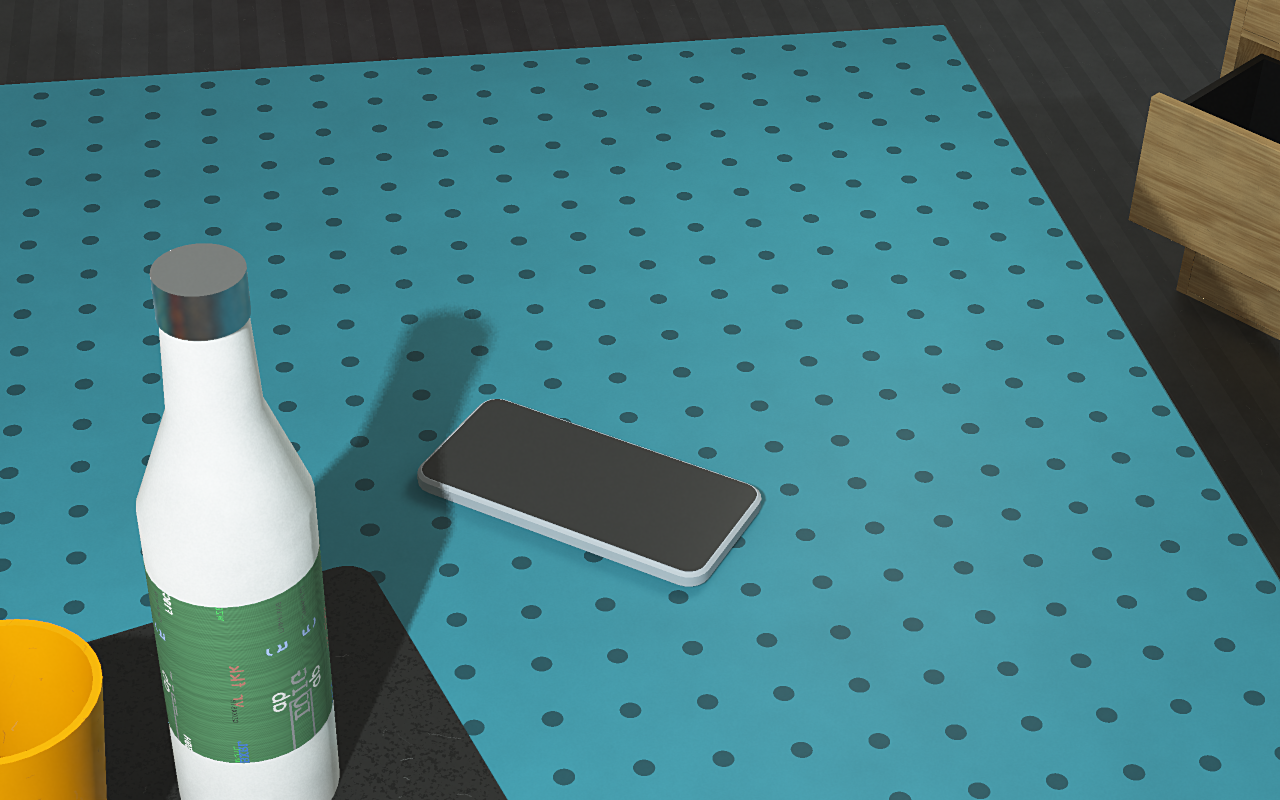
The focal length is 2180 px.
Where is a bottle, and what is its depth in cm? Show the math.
Pixel: (232, 554)
Edges: (140, 533), (316, 516)
Apparent size = sqrt((316 - 140)^2 + (533 - 516)^2) = 177 px
Physical size: about 5.8 cm
Distance from the camera = focal length * physical size / apparent size = 2180 * 5.8 / 177 = 71.4 cm
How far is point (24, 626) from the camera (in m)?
0.739
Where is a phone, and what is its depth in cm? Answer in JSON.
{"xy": [592, 491], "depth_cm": 95.2}
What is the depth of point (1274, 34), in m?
2.092
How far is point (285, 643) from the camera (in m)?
0.752
